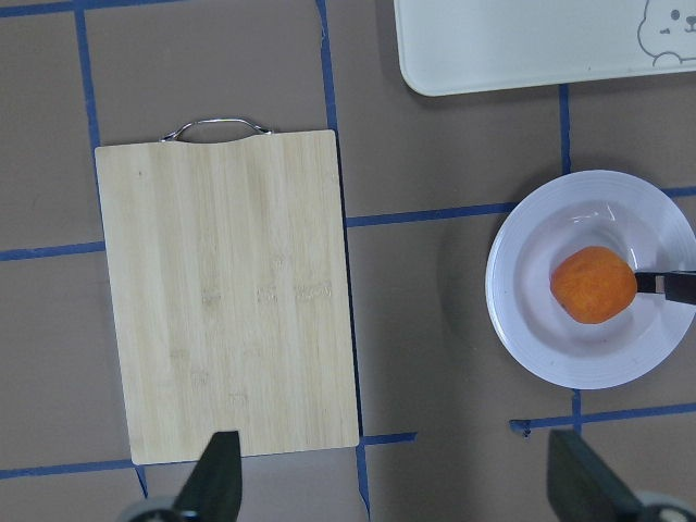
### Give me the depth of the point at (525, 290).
Roughly 20.5 inches from the viewpoint.

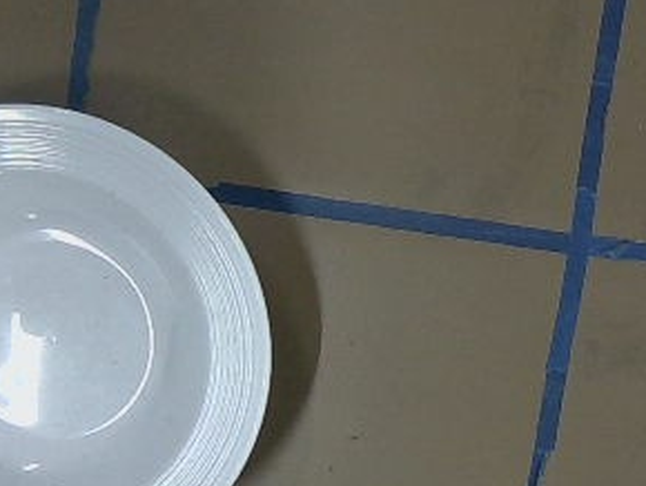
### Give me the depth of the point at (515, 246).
Roughly 19.2 inches from the viewpoint.

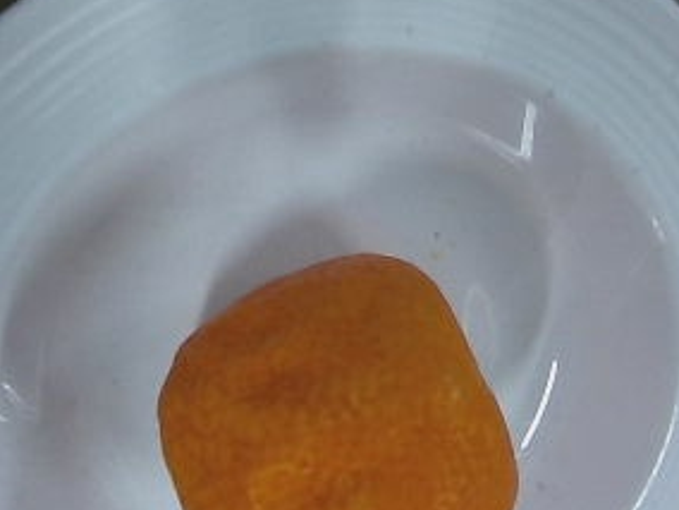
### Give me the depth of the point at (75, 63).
Roughly 8.1 inches from the viewpoint.

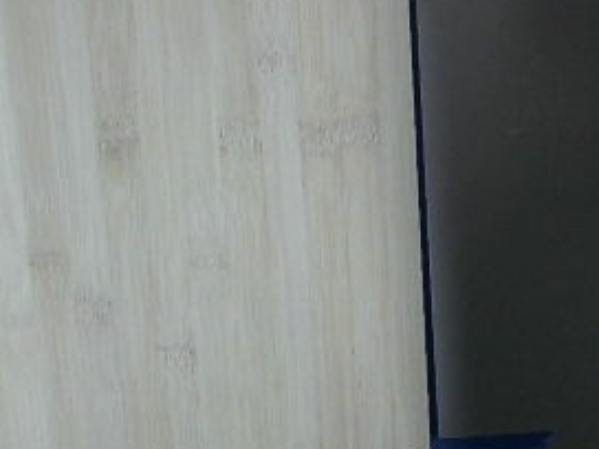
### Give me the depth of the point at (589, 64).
Roughly 18.8 inches from the viewpoint.

